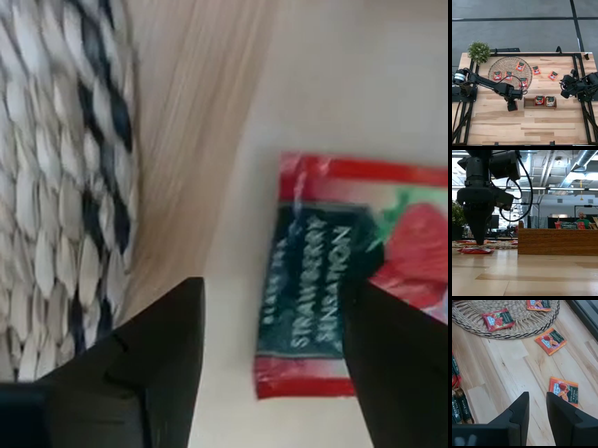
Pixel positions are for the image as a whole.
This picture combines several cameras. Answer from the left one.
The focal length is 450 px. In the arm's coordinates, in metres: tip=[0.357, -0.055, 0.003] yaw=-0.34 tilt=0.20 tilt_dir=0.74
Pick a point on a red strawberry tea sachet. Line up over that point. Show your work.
Red strawberry tea sachet: at (412, 264)
Spot straight below the gripper: (270, 289)
Error right in the picture ≈ 0.037 m
Error up in the picture ≈ 0.007 m
Picture right, in the arm's axes = (cos(yaw), sin(yaw)) = (cos(-0.34), sin(-0.34)) = (0.943, -0.333)
Picture up, in the arm's axes = (-sin(yaw), cos(yaw)) = (0.333, 0.943)
Move = error right * picture right + error up * picture up = 0.037 * (0.943, -0.333) + 0.007 * (0.333, 0.943) = (0.037, -0.006) m
Target = tip + move = (0.357, -0.055) + (0.037, -0.006) = (0.394, -0.061) m
Distance to move = sqrt(0.037^2 + (-0.006)^2) = 0.037 m
Lined up before moving (within 0.02 m)? 0.037 >= 0.02, so no
